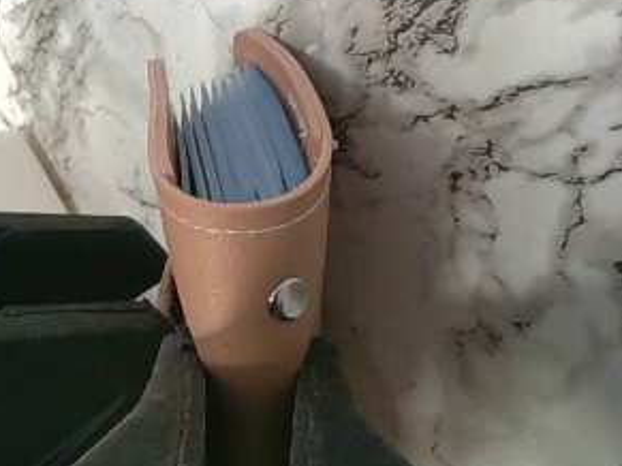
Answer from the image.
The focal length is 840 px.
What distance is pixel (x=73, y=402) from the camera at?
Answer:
Approximately 15 centimetres
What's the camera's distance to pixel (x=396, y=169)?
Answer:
Approximately 15 centimetres
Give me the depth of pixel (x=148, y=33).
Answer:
Approximately 21 centimetres
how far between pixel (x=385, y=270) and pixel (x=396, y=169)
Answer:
Approximately 2 centimetres
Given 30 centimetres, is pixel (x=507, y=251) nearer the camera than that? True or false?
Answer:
True
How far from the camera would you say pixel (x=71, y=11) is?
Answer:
Approximately 25 centimetres
